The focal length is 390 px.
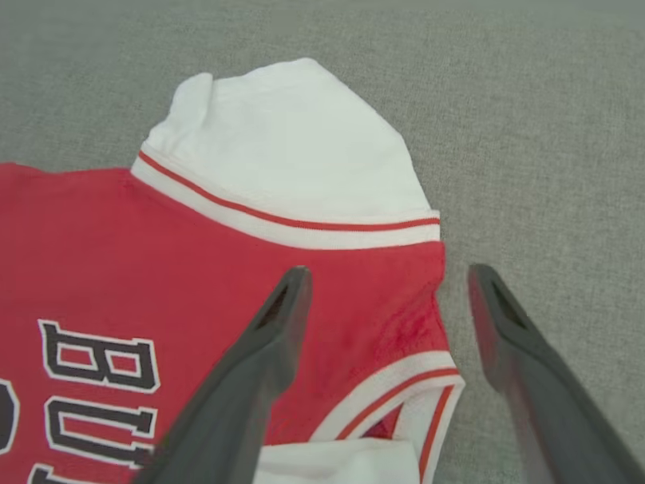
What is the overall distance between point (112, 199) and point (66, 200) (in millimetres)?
28

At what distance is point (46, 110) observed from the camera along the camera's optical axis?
10.28 inches

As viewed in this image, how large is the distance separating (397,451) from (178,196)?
163 mm

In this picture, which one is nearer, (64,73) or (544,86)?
(544,86)

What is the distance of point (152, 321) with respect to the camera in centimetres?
21.0

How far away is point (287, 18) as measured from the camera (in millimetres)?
267

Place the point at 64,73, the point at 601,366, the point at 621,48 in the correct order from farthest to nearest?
the point at 64,73 > the point at 621,48 > the point at 601,366

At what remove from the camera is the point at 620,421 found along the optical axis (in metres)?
0.168

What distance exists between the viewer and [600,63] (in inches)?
8.91

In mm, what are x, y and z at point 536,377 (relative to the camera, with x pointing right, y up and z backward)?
(39, -25, -68)

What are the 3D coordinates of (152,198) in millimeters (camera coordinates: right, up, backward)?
(-91, 23, -224)

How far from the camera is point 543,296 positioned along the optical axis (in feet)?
0.614

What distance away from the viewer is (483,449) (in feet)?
0.568

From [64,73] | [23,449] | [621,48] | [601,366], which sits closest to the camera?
[601,366]

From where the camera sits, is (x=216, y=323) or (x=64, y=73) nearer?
(x=216, y=323)

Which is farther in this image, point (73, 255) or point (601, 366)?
point (73, 255)

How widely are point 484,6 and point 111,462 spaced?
0.341 meters

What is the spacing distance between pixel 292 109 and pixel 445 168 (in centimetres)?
9.2

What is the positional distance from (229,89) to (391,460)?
0.206 metres

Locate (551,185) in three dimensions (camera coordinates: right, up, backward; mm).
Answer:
(126, 31, -203)

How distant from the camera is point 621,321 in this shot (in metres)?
0.179

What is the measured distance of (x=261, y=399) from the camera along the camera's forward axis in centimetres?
7.6

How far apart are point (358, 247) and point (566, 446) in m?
0.145
